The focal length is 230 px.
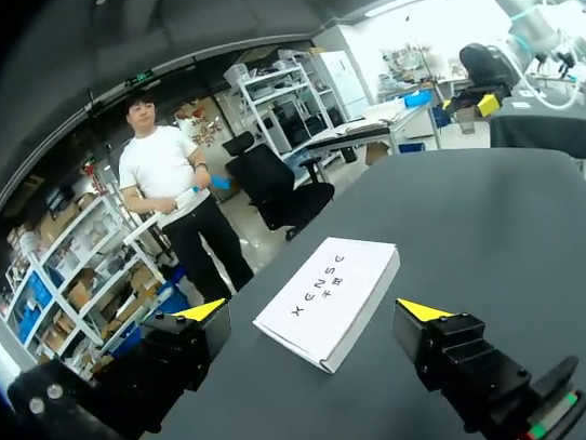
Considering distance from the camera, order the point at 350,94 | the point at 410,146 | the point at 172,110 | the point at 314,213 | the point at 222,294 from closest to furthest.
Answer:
the point at 222,294 < the point at 314,213 < the point at 410,146 < the point at 172,110 < the point at 350,94

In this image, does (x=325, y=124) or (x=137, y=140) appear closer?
(x=137, y=140)

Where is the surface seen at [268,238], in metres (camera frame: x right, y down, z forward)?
(-0.260, 0.195, 2.415)

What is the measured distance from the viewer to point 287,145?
2864mm

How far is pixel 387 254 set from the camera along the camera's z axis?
31.7cm

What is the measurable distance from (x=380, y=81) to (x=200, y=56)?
3364 millimetres

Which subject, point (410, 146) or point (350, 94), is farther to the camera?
point (350, 94)

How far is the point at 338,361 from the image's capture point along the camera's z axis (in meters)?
0.237

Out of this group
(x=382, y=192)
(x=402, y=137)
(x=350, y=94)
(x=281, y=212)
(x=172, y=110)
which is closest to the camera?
(x=382, y=192)

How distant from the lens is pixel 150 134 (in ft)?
3.217

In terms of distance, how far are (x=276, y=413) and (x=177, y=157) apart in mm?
1213

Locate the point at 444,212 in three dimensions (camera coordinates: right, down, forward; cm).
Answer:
(29.5, -1.6, 37.3)

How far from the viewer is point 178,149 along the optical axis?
110.0cm

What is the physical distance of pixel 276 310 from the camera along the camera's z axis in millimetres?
326

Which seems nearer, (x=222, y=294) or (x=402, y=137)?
(x=222, y=294)

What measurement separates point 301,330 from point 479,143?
9.871ft

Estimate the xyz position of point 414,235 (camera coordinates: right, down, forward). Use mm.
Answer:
(220, 27, 370)

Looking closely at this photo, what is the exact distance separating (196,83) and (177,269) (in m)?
2.392

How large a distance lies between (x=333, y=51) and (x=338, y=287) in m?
4.748

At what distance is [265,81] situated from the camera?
8.811ft

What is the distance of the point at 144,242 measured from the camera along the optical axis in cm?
220.8

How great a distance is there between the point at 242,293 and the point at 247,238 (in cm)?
225.2

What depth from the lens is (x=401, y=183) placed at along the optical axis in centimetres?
54.9
